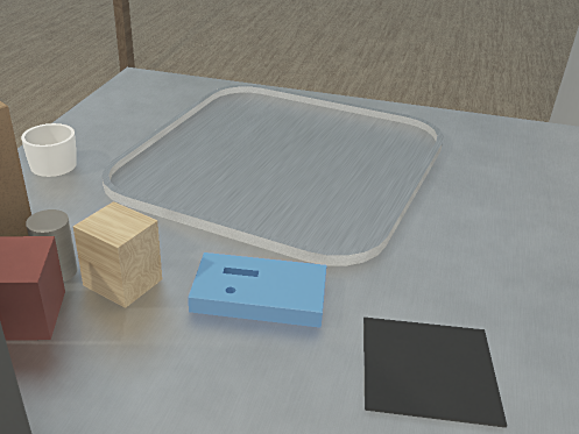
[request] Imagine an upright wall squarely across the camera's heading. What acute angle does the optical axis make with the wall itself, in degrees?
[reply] About 57 deg.
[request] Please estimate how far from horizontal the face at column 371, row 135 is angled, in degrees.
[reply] About 0 deg.
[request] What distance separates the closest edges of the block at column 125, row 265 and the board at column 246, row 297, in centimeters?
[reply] About 3 centimeters.
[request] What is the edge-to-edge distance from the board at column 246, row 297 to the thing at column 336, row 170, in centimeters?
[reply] About 2 centimeters.
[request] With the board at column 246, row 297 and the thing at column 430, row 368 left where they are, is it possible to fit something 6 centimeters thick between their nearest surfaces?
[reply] No.
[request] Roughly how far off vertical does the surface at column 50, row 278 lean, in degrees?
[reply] About 0 deg.
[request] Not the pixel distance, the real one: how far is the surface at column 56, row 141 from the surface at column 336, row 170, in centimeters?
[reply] About 30 centimeters.
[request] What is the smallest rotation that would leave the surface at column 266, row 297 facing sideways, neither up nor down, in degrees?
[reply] About 90 deg.
